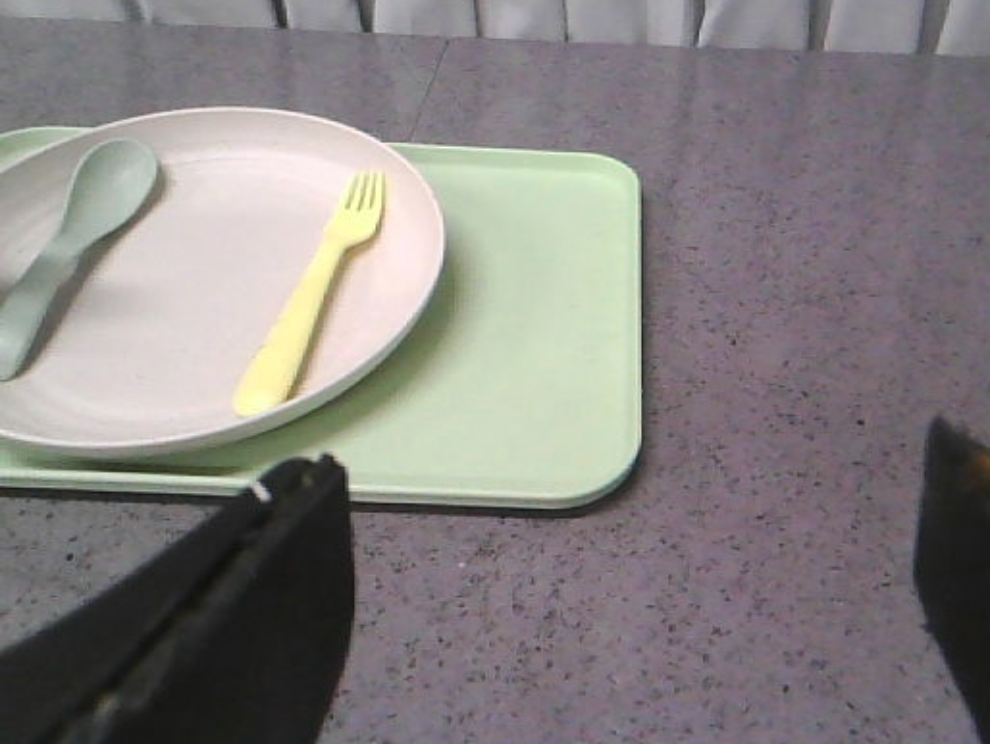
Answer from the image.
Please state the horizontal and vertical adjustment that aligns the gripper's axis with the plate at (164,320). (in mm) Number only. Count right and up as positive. [-212, -111]
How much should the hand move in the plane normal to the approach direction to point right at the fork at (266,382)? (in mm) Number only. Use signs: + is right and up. [-152, -122]
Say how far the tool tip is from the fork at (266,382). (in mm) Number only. 328
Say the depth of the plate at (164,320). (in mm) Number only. 442
